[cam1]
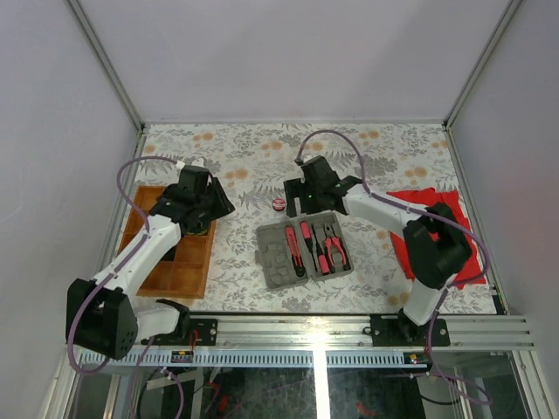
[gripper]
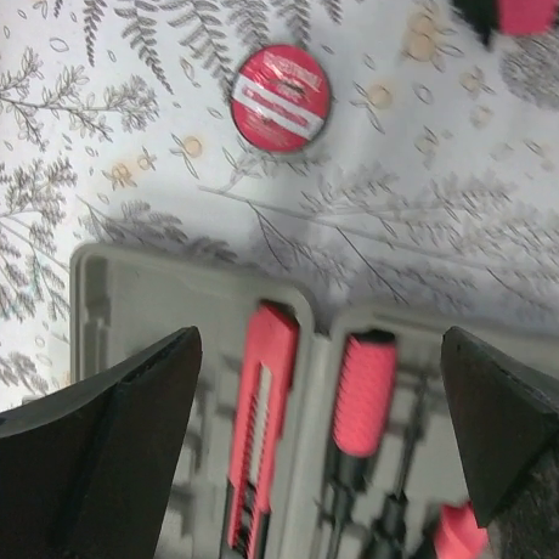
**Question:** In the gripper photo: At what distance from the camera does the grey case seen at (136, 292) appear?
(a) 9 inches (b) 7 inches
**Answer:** a

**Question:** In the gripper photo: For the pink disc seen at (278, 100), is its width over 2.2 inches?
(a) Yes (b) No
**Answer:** b

